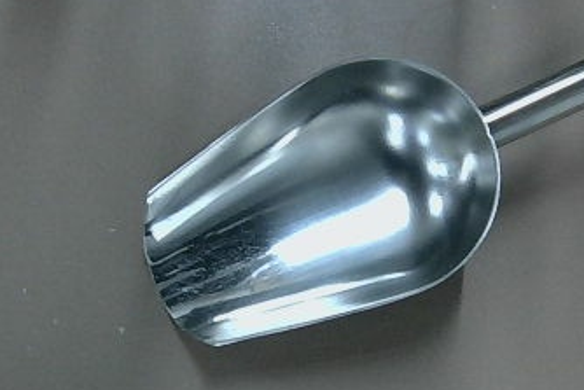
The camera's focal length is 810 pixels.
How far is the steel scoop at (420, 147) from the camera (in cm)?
32.7
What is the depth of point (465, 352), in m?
0.353
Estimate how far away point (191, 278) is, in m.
0.338
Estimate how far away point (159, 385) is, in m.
0.339
